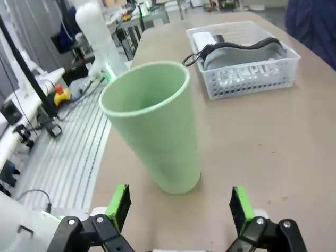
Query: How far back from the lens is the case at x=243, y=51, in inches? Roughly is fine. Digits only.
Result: 13
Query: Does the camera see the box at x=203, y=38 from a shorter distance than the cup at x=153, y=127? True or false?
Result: False
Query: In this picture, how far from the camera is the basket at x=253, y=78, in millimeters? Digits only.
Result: 343
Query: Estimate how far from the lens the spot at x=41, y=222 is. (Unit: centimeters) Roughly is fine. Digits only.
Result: 29
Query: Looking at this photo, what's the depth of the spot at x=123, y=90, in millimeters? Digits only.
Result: 204
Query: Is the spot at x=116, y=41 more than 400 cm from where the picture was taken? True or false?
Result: False
